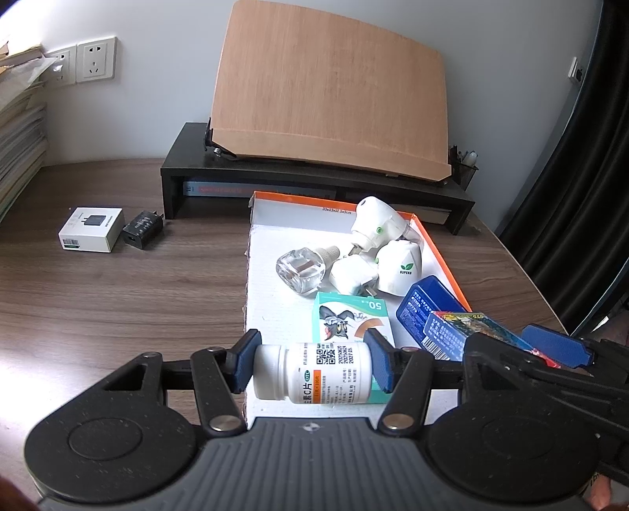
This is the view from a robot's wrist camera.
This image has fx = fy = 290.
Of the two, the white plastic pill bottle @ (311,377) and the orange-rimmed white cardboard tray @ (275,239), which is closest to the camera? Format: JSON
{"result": "white plastic pill bottle"}
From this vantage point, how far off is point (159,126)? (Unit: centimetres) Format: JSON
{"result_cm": 44.6}
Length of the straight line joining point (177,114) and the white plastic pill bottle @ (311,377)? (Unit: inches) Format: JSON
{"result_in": 20.5}
